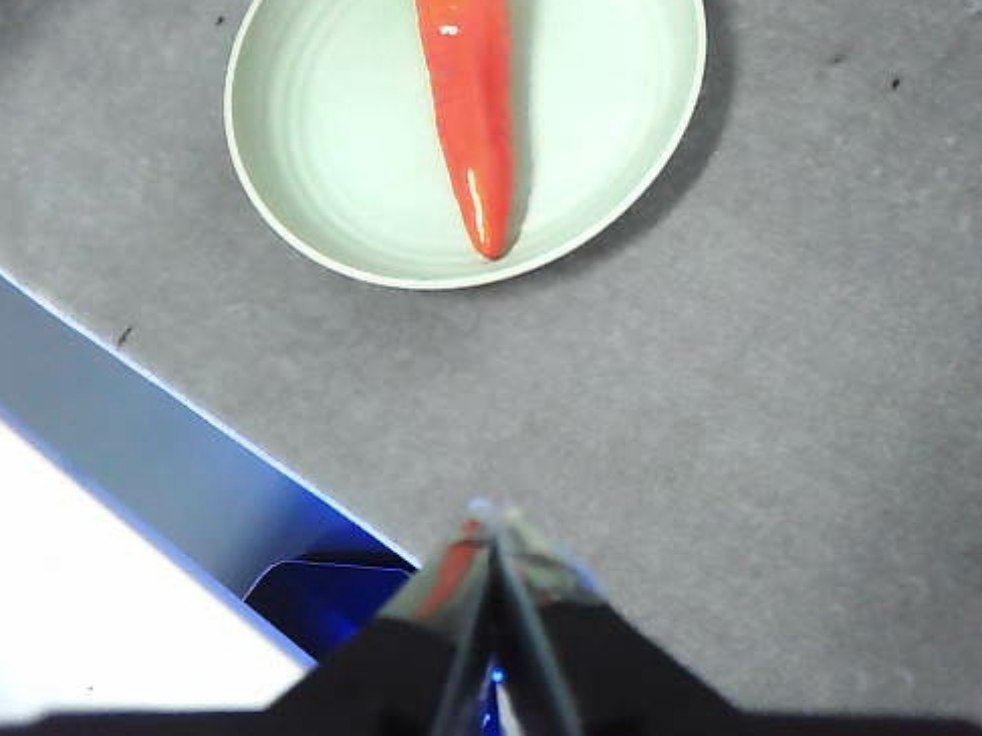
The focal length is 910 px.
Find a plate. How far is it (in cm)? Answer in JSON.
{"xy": [329, 119], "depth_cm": 40.1}
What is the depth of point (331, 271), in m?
0.380
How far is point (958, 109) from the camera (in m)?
0.344
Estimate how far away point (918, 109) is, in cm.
34.7
